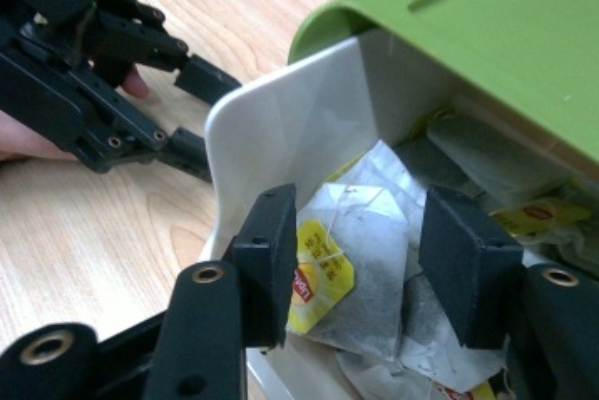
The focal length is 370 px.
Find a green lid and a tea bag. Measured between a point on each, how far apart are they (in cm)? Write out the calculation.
Green lid: at (571, 59), depth ≈ 9.2 cm
Tea bag: at (357, 211), depth ≈ 11.8 cm
Gap in the image plane ≈ 6.6 cm
Depth gap = 11.8 - 9.2 = 2.6 cm
Total distance = √(gap in the image plane² + depth gap²) = √(6.6² + 2.6²) = 7.1 cm
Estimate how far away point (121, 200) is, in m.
0.205
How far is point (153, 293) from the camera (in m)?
0.176
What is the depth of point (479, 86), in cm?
7.9
